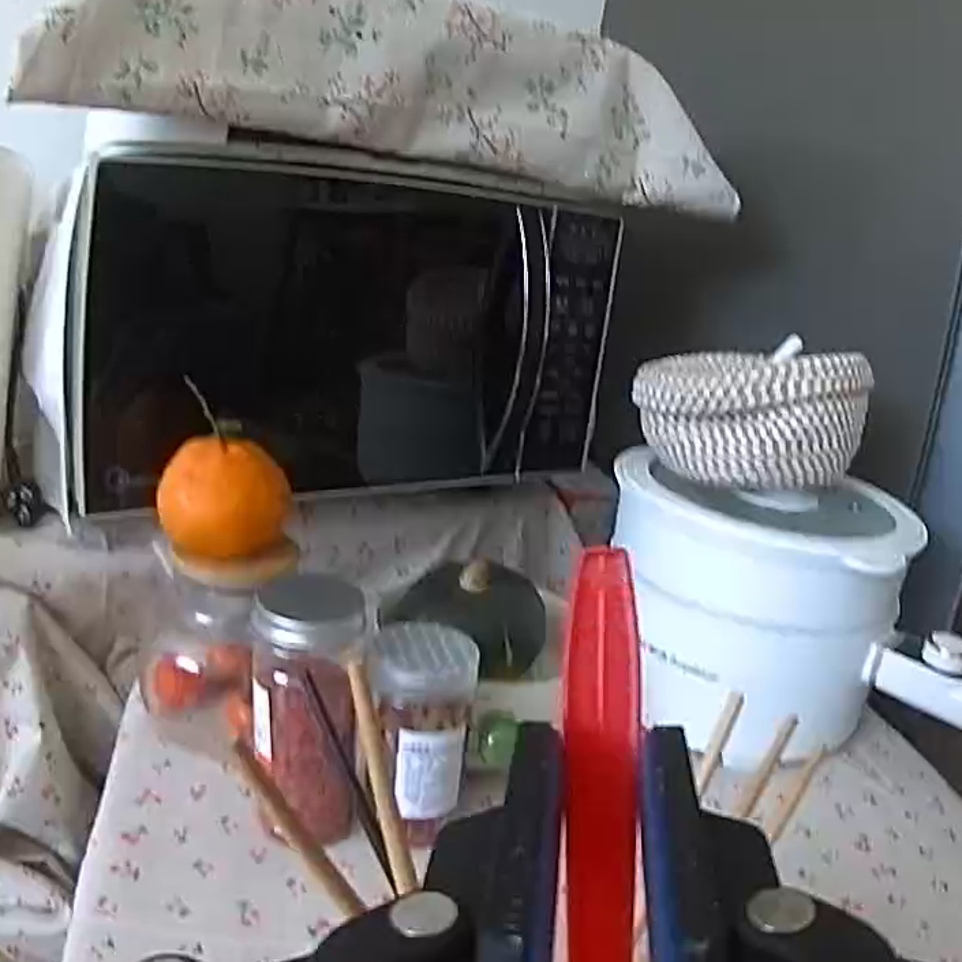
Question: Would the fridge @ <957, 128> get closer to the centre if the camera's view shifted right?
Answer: Yes

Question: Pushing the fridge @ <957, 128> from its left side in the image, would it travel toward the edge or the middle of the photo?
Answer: The edge

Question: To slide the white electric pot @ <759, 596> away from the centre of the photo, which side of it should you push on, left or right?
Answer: Left

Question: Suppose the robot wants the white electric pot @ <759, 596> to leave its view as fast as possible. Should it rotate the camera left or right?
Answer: Left

